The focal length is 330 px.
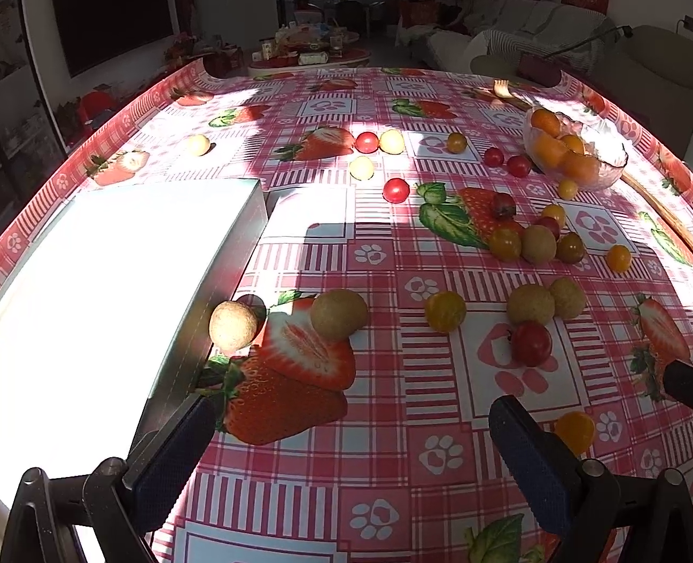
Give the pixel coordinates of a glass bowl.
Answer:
(609, 161)

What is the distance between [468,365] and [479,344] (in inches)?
0.56

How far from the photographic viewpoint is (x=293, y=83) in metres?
0.50

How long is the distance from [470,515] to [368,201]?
21.4 centimetres

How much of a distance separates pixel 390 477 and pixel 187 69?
0.68 metres

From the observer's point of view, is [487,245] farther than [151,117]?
No

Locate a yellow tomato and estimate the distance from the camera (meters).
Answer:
(575, 432), 0.109 meters

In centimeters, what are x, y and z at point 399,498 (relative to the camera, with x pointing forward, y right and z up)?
(11.2, 2.2, -8.8)

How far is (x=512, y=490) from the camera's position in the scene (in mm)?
108

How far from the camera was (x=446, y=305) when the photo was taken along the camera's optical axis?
158mm

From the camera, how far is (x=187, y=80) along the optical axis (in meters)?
0.48

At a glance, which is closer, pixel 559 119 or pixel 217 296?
pixel 217 296

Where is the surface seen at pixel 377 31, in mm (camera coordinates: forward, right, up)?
(3665, 419, 3542)

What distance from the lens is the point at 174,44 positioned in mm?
2659

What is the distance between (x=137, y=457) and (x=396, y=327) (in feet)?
0.44

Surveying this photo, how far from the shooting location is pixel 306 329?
171 mm

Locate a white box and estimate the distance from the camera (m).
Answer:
(96, 289), 0.172 m

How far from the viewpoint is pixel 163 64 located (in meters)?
2.52

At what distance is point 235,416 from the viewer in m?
0.14

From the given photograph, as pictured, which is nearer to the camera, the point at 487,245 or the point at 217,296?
the point at 217,296
